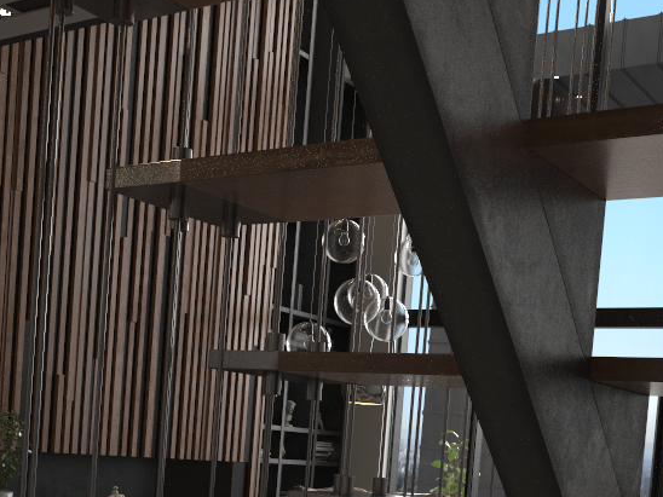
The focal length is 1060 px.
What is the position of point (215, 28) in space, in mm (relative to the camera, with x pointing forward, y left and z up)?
(8498, 861, 1587)

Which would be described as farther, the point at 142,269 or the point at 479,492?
the point at 479,492

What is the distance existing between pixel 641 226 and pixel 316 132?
3.06m

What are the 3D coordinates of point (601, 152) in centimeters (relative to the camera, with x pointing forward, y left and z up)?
(117, -28, 10)

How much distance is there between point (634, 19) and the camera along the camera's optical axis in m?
9.50

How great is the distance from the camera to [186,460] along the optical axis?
329 inches

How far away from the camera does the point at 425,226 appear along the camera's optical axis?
110cm

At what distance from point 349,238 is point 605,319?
3786 mm

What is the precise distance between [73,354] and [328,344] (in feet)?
7.26

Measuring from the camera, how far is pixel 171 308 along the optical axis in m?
1.49

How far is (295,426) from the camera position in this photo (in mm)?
9714

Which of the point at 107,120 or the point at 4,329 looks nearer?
the point at 4,329

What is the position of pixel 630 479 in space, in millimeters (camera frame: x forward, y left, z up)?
(1457, -421, -317)

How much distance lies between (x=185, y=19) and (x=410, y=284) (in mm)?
3285

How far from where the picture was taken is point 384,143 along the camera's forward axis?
1.06 metres

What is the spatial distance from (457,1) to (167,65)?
719 cm

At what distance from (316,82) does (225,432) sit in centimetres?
358

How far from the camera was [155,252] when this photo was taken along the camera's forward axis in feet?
25.6

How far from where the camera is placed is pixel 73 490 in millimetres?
7565

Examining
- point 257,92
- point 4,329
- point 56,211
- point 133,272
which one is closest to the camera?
point 4,329

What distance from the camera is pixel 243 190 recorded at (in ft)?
4.80

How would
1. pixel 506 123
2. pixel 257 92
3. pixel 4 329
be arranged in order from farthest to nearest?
pixel 257 92 → pixel 4 329 → pixel 506 123
